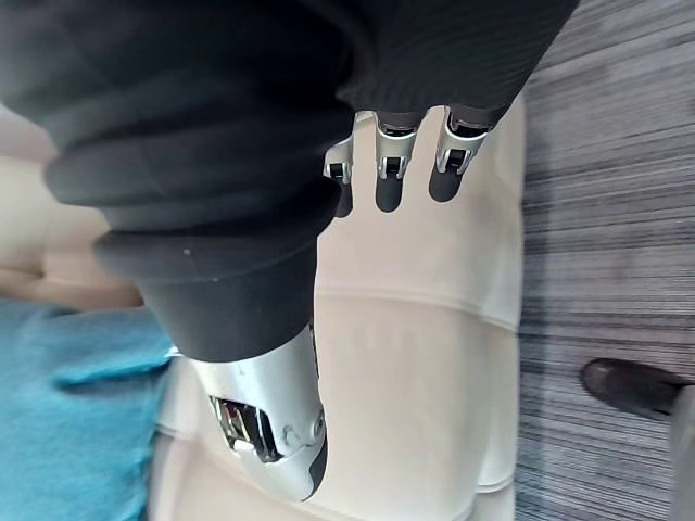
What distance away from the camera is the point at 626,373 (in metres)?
0.495

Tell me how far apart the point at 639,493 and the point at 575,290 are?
313mm

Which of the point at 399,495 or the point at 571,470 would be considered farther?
the point at 571,470

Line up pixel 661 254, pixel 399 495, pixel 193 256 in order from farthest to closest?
pixel 661 254
pixel 399 495
pixel 193 256

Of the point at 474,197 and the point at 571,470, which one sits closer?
the point at 474,197

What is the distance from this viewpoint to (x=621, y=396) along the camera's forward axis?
0.492 meters

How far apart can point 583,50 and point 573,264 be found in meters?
0.428

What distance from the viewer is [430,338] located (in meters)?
0.337

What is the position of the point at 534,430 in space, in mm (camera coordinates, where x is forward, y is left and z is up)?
(566, -339, -273)

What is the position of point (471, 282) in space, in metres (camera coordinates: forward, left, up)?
(0.338, -0.137, -0.010)

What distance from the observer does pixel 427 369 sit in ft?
1.082

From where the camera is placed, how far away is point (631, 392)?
483 millimetres

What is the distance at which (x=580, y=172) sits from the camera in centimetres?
60.0

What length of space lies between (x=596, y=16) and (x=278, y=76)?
0.907 m

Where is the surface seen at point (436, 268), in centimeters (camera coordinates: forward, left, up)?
(35.2, -10.4, 0.5)

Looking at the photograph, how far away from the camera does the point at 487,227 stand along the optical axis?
34.8 cm

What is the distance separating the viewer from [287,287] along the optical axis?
2.41 inches

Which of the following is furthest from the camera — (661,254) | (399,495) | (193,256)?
(661,254)

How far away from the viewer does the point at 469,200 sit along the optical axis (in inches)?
13.93

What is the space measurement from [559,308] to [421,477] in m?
0.431

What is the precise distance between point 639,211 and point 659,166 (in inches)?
3.13

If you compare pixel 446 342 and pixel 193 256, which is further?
pixel 446 342

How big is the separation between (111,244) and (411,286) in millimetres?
329
